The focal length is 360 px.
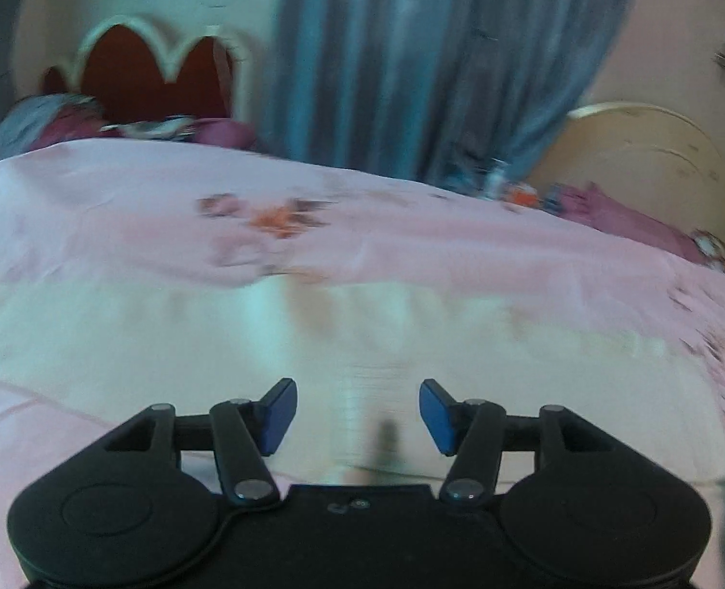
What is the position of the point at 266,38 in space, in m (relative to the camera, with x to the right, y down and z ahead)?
(-0.392, -1.061, 1.171)

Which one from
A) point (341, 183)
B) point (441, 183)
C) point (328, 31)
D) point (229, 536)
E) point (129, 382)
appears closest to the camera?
point (229, 536)

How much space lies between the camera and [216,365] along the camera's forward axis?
22.0 cm

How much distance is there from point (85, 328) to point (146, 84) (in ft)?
5.39

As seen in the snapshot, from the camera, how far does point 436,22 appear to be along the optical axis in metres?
1.05

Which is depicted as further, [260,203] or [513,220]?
[513,220]

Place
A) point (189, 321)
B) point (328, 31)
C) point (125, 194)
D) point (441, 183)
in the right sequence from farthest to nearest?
point (441, 183)
point (328, 31)
point (125, 194)
point (189, 321)

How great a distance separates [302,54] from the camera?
1.18 m

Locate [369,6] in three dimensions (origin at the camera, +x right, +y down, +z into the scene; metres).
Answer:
(0.028, -1.100, 1.048)

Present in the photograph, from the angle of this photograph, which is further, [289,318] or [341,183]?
[341,183]

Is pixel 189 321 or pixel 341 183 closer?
pixel 189 321

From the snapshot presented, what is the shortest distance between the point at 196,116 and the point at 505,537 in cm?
173.5

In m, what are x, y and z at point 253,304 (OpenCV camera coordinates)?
(-0.082, 0.007, 0.262)

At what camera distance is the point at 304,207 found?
354mm

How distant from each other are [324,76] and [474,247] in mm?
1221

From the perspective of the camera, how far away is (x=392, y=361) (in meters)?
0.23

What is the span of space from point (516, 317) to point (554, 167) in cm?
146.1

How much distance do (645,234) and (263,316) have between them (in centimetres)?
174.3

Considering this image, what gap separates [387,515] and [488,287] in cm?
29.1

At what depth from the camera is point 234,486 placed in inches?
2.35

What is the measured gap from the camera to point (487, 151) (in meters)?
1.41

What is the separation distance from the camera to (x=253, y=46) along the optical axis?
1193 millimetres

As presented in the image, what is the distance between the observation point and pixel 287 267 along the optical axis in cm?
29.4
